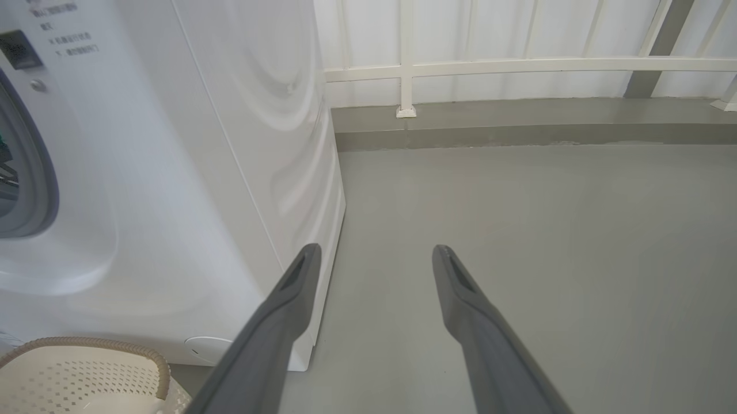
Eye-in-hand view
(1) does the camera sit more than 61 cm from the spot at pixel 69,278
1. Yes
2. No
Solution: 2
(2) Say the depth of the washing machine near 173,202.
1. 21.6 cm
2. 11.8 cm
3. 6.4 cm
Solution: 1
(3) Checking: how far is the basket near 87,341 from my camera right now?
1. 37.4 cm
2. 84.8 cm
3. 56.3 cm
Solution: 1
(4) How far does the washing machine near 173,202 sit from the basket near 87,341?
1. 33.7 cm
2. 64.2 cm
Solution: 1
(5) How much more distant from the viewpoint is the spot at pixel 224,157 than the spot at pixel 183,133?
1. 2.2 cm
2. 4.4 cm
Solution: 2
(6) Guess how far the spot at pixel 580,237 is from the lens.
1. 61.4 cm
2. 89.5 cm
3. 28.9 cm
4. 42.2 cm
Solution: 1
